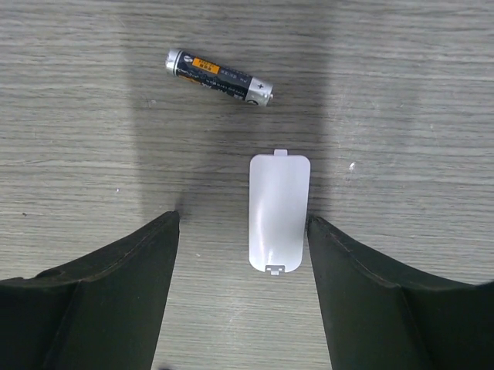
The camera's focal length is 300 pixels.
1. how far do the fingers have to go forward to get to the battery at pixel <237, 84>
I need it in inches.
~0.9 in.
